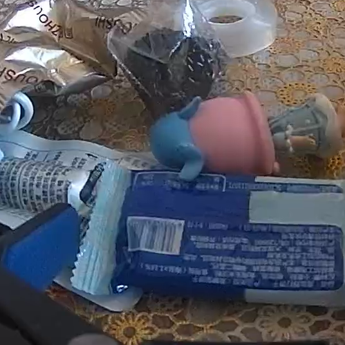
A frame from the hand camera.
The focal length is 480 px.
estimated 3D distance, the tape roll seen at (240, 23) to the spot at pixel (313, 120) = 10 cm
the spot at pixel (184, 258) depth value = 14 cm
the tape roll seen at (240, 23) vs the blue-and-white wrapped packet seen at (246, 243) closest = The blue-and-white wrapped packet
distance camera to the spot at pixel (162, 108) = 20 cm
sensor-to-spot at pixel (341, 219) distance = 14 cm
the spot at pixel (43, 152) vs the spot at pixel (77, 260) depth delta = 4 cm
